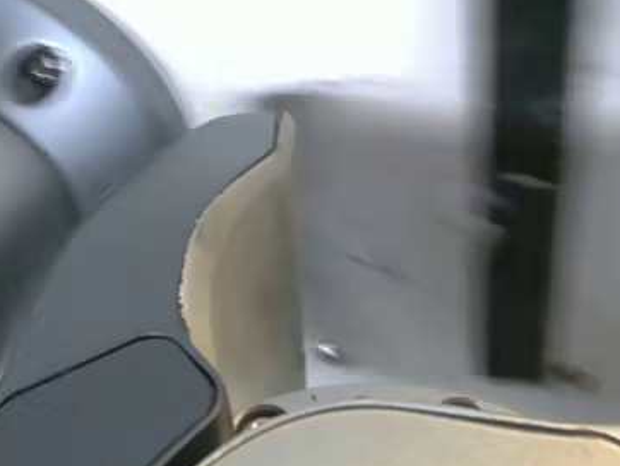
- What's the depth to pixel column 269, row 9?
A) 1.8 centimeters
B) 13.4 centimeters
C) 6.9 centimeters
D) 3.6 centimeters
- B) 13.4 centimeters
- farther from camera: pixel column 40, row 158 or pixel column 155, row 441?
A) pixel column 40, row 158
B) pixel column 155, row 441
- A) pixel column 40, row 158
- camera to pixel column 185, row 444 distance pls
A) 3.2 centimeters
B) 6.5 centimeters
- B) 6.5 centimeters
